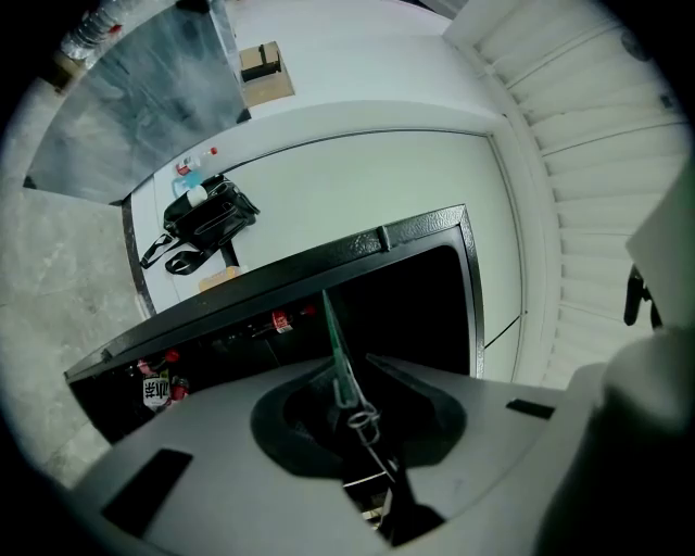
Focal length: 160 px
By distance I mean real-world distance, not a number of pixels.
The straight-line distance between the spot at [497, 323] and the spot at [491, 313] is 7.2 inches.
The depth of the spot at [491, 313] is 42.2 inches.
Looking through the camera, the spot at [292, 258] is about 4.9 inches away.
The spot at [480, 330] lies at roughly 7.0 inches from the camera.
